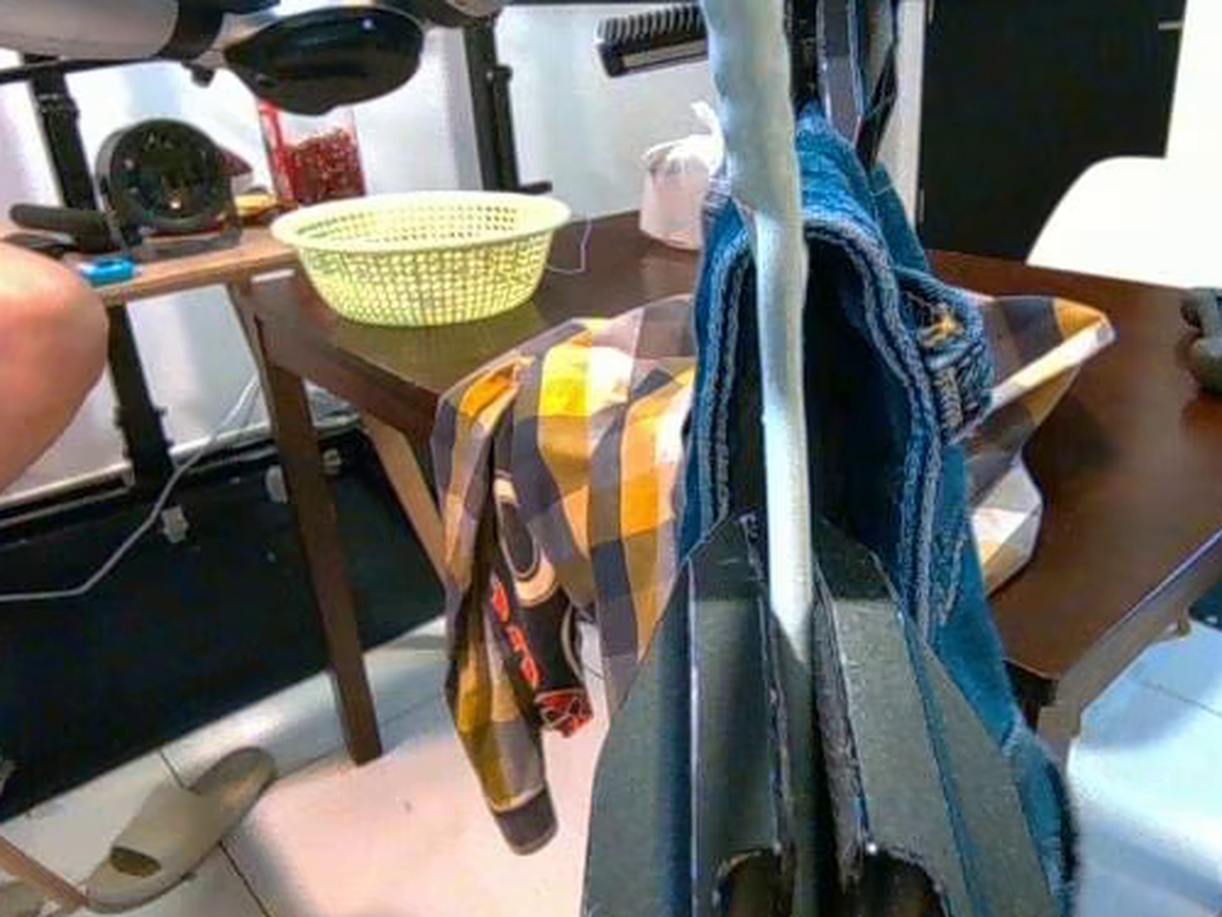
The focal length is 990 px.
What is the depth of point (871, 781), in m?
0.067
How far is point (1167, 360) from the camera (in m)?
0.814
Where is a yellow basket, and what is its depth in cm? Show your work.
Position in the image: (404, 260)
Opposite edges: (301, 259), (546, 259)
Apparent size = 546 - 301 = 245 px
Real size ≈ 22.2 cm
Distance from the camera = focal length * real size / apparent size = 990 * 22.2 / 245 = 89.7 cm
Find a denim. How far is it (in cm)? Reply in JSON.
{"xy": [898, 365], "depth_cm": 11.3}
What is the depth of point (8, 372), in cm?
88.2
